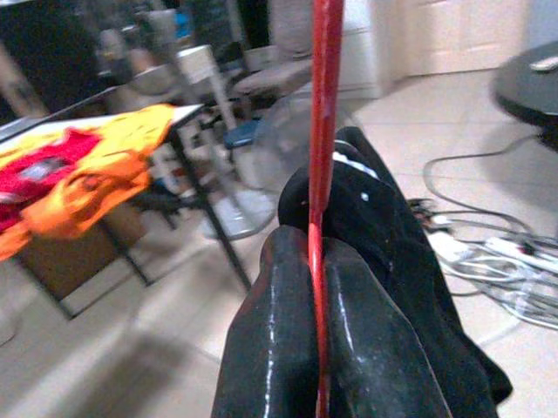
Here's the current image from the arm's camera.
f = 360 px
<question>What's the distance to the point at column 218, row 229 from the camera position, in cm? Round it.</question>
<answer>Depth: 90 cm.</answer>
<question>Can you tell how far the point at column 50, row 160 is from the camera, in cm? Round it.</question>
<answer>That's 61 cm.</answer>
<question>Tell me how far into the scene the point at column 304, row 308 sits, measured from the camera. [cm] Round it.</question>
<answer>6 cm from the camera.</answer>
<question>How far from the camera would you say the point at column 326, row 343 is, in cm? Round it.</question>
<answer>Estimated at 6 cm.</answer>
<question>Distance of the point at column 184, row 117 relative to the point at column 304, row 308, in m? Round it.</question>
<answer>Looks like 0.74 m.</answer>
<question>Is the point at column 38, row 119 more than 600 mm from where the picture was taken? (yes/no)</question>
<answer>yes</answer>
